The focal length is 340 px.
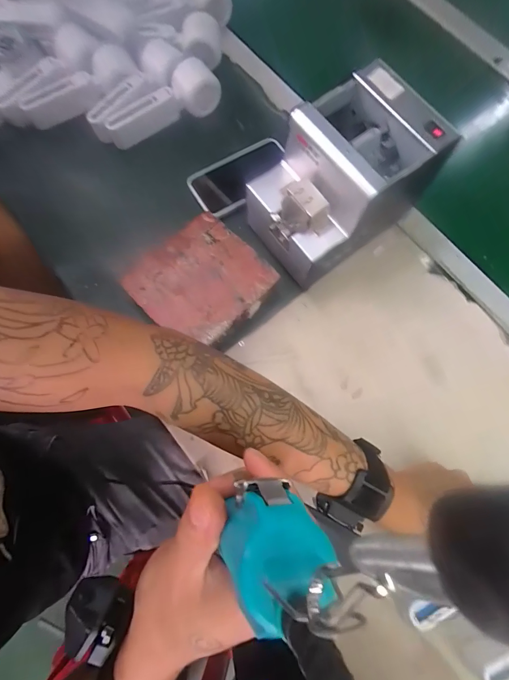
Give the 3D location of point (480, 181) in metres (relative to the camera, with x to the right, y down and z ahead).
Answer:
(0.282, -0.197, 0.430)

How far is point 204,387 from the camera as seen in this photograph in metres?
0.255

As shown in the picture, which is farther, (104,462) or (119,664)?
(104,462)

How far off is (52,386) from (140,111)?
0.413 m

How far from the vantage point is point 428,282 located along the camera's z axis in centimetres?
45.2

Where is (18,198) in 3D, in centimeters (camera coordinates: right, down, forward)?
(-37.7, -22.5, 54.9)

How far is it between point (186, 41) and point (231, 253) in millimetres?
318

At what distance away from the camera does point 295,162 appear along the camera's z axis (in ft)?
1.341

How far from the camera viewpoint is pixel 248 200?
0.430m

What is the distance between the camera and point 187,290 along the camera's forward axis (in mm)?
403

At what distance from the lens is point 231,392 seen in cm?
26.2

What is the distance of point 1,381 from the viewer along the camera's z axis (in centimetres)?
20.9

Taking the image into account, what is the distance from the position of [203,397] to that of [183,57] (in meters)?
0.469

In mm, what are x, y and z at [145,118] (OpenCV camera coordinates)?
(-148, -300, 468)

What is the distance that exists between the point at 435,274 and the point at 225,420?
355 mm

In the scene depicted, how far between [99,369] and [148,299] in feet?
0.581

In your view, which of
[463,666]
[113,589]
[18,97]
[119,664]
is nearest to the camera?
[119,664]

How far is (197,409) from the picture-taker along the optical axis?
25.6 cm

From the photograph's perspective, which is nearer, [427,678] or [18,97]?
[427,678]

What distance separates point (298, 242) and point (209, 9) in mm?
386

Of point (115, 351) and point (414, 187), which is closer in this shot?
point (115, 351)

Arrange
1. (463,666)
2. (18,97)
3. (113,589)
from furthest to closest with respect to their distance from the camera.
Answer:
(18,97) > (463,666) > (113,589)

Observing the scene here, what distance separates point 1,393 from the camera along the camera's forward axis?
0.212 metres
